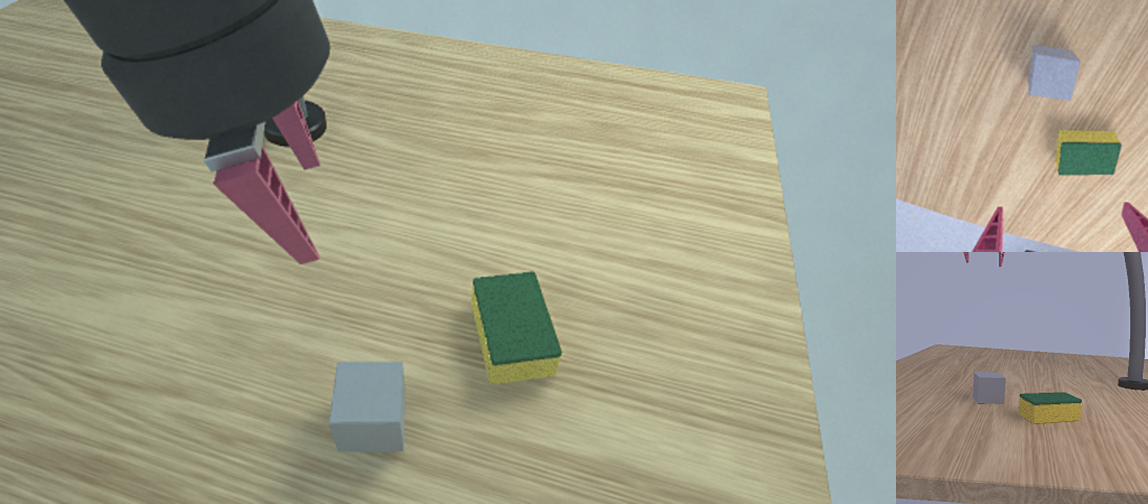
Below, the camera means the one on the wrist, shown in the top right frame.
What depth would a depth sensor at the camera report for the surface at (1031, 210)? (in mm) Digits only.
532
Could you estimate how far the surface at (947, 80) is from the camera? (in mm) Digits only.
385
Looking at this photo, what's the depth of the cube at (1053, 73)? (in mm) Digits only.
326
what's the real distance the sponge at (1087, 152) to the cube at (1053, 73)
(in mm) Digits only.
149
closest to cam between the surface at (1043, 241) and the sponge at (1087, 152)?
sponge at (1087, 152)
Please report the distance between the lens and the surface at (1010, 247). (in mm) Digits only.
2010
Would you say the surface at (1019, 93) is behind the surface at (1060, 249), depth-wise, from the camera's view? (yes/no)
no
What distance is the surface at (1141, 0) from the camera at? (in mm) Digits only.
324
